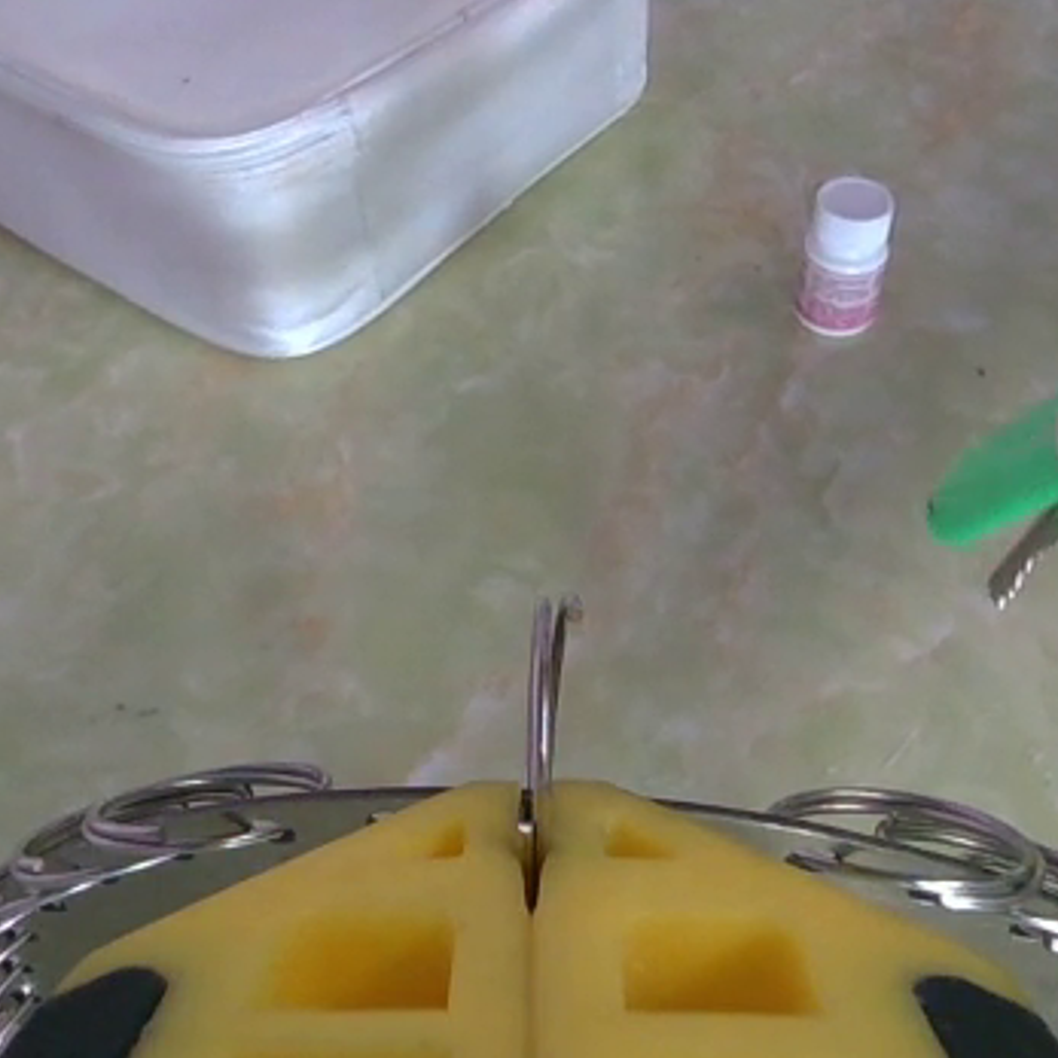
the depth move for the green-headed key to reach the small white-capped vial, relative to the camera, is farther
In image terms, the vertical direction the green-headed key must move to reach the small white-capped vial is up.
